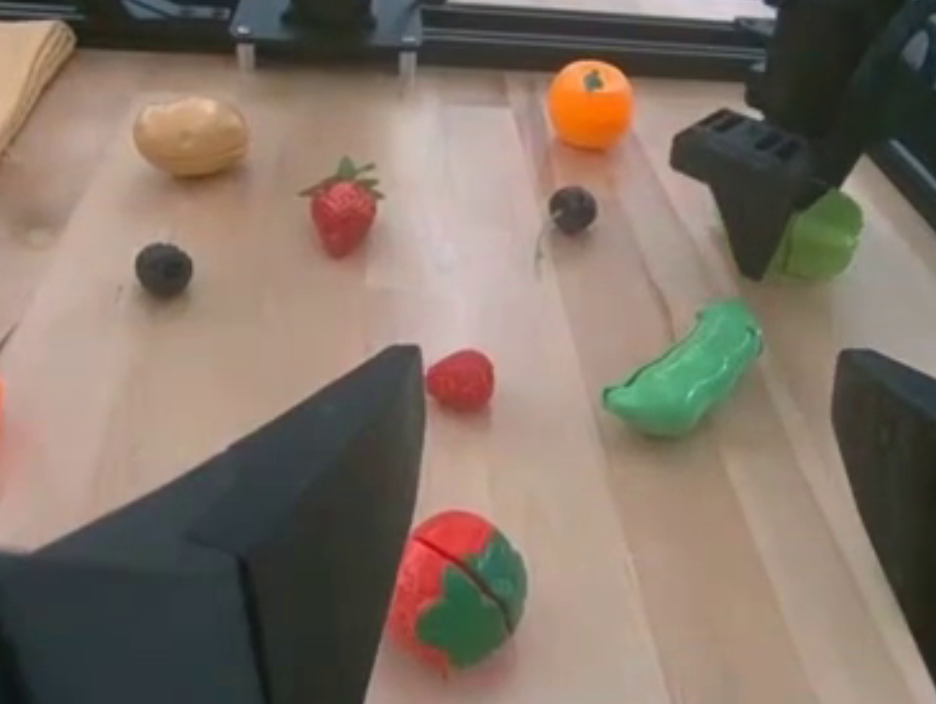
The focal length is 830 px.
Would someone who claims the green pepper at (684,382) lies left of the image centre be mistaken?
yes
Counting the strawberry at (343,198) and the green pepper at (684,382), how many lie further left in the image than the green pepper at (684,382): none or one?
one
